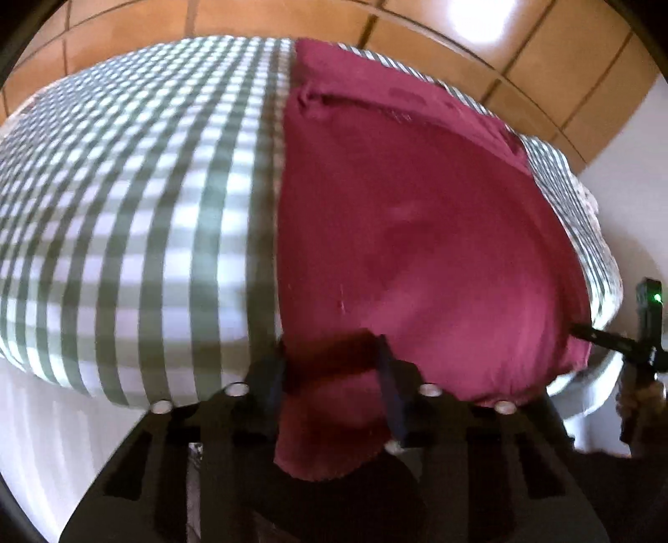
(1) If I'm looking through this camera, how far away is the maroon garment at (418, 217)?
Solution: 165 mm.
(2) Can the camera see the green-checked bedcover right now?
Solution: Yes.
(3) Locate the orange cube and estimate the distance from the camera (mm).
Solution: I don't see any orange cube in this image.
